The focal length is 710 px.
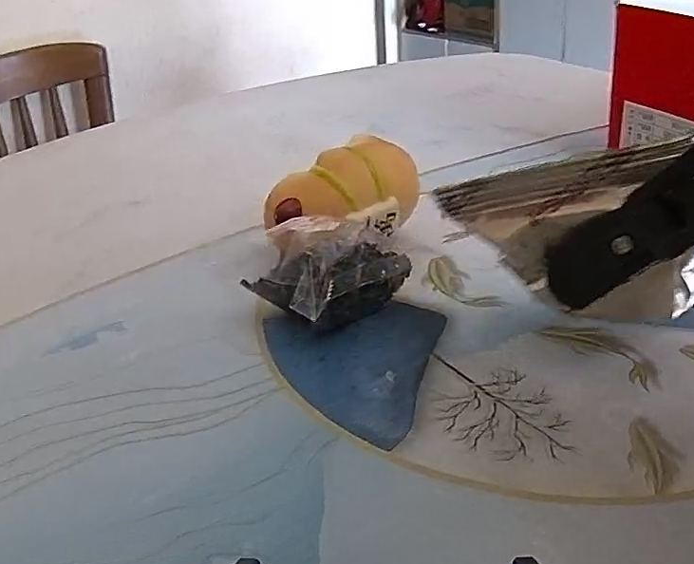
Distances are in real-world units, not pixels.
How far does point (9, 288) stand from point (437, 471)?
240 millimetres

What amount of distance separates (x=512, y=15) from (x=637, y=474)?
2697mm

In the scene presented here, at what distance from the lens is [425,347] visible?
0.257 m

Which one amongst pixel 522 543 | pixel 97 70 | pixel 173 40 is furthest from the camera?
pixel 173 40

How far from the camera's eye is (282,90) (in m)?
0.634

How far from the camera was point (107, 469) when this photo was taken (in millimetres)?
209

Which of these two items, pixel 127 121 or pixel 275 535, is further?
pixel 127 121

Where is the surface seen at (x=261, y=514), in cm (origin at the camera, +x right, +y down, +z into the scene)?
(-2.4, 6.4, 18.9)

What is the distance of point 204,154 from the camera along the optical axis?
485 mm

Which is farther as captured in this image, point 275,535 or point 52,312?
point 52,312

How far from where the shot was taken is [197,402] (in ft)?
0.777

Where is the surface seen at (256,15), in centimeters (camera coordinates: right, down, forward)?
(-17.4, -51.5, 129.3)

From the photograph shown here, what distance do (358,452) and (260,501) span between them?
34 millimetres

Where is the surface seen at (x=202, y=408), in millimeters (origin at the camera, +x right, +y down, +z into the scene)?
(-49, 42, 234)

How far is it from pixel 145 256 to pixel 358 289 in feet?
0.429

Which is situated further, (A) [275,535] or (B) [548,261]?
(B) [548,261]

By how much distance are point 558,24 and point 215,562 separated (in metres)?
2.618

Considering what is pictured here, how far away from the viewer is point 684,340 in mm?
253

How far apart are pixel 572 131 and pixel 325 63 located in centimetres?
100.4

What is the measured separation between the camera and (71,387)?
9.81 inches

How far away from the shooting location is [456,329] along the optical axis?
267 millimetres

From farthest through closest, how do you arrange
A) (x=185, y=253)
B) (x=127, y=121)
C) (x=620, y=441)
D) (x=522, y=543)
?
(x=127, y=121)
(x=185, y=253)
(x=620, y=441)
(x=522, y=543)

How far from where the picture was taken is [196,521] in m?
0.187
